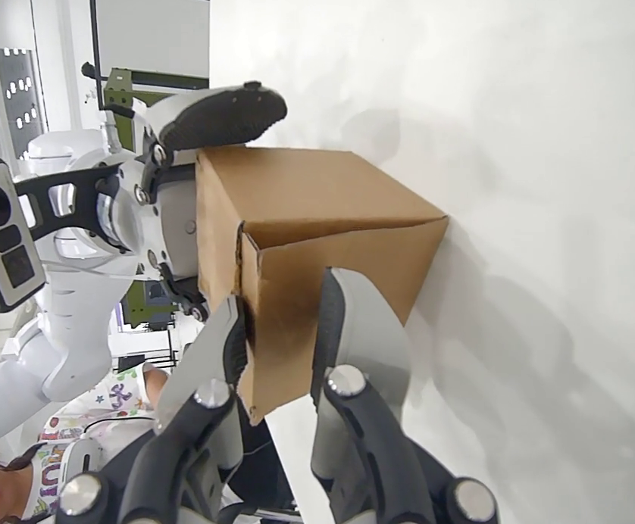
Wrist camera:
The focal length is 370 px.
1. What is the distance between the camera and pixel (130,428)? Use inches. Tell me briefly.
Pixel (130,428) lies at roughly 32.2 in from the camera.
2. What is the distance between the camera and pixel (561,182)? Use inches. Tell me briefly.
Pixel (561,182) lies at roughly 4.1 in from the camera.
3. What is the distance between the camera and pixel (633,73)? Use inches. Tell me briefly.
Pixel (633,73) lies at roughly 3.4 in from the camera.
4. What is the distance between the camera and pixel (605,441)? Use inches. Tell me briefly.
Pixel (605,441) lies at roughly 3.6 in from the camera.
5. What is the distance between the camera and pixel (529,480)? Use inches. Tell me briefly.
Pixel (529,480) lies at roughly 4.5 in from the camera.
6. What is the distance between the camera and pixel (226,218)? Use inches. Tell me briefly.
Pixel (226,218) lies at roughly 5.0 in from the camera.
